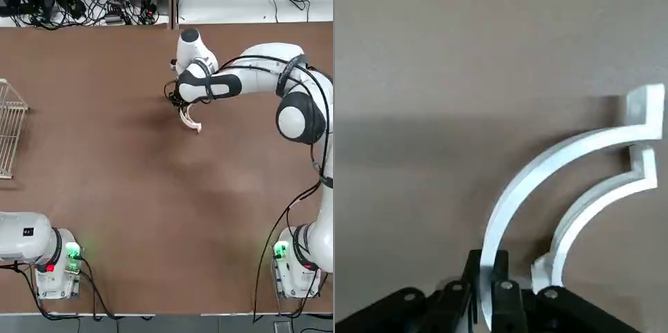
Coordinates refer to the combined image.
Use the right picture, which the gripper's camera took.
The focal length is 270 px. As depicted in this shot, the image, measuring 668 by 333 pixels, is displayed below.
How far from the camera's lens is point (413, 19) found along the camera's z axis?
152 millimetres

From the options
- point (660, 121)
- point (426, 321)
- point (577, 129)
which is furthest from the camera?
point (577, 129)

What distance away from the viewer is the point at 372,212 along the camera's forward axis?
0.569 feet

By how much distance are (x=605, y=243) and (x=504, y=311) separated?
101 millimetres

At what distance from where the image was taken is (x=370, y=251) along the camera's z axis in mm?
178

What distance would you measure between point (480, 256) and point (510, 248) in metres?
0.032

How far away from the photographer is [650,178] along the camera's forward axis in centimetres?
14.0

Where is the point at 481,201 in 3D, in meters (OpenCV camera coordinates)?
(-0.012, 0.022, 0.166)

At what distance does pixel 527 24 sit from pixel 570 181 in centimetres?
9.2

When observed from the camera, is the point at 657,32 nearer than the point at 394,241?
Yes

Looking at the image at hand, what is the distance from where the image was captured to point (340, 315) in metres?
0.189

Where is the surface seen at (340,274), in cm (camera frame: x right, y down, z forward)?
(-11.0, 7.4, 18.3)

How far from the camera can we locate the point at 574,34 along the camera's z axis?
0.477 ft

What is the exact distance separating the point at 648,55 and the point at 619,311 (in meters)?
0.156

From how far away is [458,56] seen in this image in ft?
0.502

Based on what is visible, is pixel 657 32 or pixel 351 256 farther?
pixel 351 256

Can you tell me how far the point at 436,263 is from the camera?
17.6cm
